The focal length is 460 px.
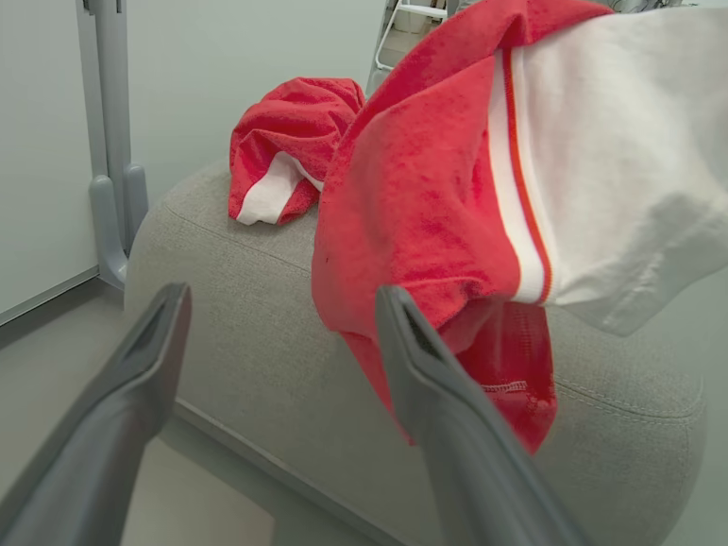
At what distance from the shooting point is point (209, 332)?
1.403ft

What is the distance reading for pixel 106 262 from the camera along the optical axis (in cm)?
70.0

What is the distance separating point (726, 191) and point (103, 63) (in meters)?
0.697

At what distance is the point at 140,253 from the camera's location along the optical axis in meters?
0.451

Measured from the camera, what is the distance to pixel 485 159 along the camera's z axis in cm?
19.3

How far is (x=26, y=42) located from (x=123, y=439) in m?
0.622

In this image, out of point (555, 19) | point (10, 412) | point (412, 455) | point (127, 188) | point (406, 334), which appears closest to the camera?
point (406, 334)

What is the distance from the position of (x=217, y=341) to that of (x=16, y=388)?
1.255 feet

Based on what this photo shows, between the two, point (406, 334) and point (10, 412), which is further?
point (10, 412)

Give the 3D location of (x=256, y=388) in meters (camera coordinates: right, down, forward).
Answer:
(-0.103, 0.112, 0.431)

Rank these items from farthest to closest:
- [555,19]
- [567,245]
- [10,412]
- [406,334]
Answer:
[10,412]
[555,19]
[567,245]
[406,334]

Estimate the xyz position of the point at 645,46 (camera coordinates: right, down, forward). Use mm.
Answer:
(108, -88, 197)

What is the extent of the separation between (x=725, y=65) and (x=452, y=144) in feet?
0.313

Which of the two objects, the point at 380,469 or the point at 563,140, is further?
the point at 380,469

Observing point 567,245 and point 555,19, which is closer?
point 567,245

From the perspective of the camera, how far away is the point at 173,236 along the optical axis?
0.431m

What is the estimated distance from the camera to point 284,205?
412 millimetres

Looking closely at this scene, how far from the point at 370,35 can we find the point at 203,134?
731 mm

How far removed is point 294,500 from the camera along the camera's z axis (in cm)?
55.7

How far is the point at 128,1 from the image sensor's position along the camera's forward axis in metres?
0.584

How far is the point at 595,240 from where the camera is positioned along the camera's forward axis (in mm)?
177

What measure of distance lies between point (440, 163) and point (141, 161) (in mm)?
690

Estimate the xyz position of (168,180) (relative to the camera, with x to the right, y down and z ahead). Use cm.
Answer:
(-35.8, -17.2, 79.7)
